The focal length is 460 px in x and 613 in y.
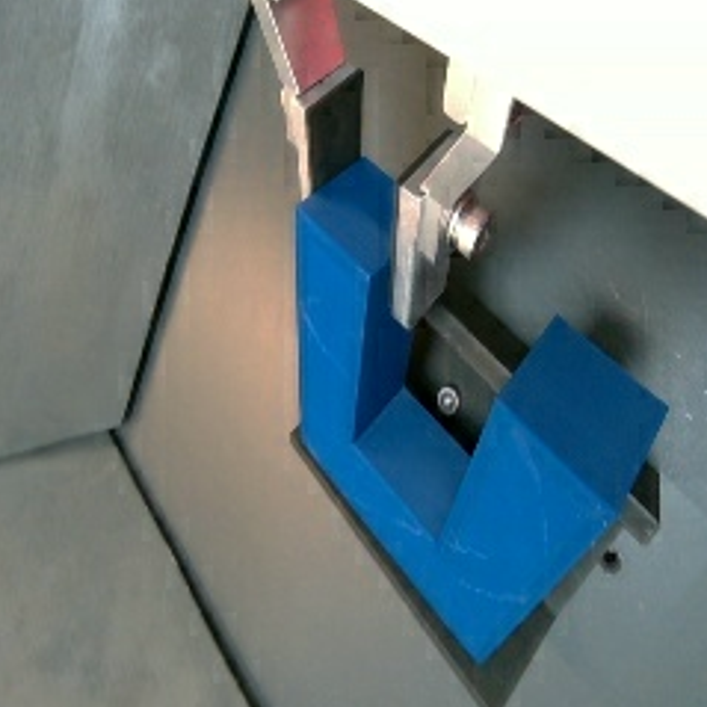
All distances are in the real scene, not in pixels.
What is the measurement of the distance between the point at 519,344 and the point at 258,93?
185 mm

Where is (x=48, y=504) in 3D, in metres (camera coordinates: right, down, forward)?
(-0.230, 0.085, 0.342)

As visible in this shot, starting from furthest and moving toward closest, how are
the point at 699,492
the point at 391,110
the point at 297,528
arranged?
the point at 297,528, the point at 391,110, the point at 699,492

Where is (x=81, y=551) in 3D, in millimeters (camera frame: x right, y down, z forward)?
(-196, 107, 327)

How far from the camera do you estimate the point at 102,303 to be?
315 mm

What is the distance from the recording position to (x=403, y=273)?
0.124m

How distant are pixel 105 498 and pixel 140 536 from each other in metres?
0.039

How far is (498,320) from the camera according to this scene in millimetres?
196

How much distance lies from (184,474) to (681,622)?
0.284 meters

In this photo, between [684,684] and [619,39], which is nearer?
[619,39]

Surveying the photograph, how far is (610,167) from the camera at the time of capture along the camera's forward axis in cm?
17.4

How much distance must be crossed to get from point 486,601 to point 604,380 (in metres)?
0.071

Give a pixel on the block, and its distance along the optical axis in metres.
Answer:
[424,418], 0.182 metres

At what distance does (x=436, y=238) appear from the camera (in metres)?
0.110

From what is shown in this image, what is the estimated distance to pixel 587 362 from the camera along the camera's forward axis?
116 mm

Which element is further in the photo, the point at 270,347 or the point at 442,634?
the point at 270,347

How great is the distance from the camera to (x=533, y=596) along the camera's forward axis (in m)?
0.131

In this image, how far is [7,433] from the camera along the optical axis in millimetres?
344
